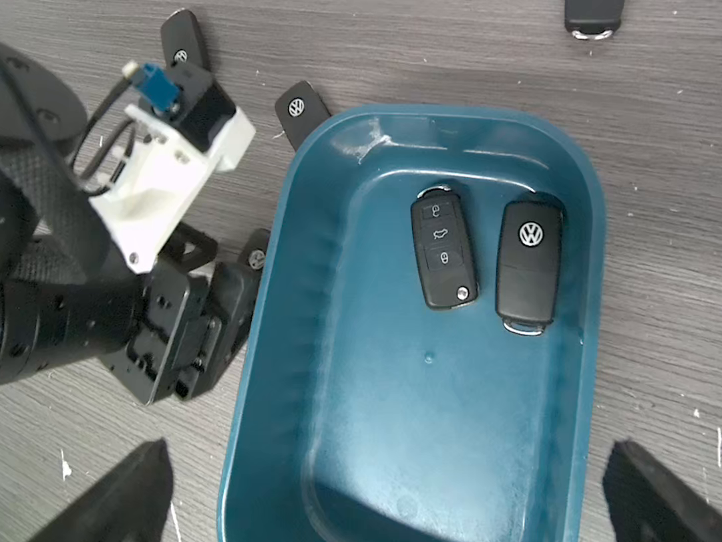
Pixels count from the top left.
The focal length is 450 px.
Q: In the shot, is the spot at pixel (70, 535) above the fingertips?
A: No
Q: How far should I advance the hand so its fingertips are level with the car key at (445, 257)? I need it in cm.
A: Approx. 15.8 cm
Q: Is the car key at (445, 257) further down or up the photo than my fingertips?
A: Up
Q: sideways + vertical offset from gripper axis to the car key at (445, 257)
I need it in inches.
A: Right 0.9 in; down 2.1 in
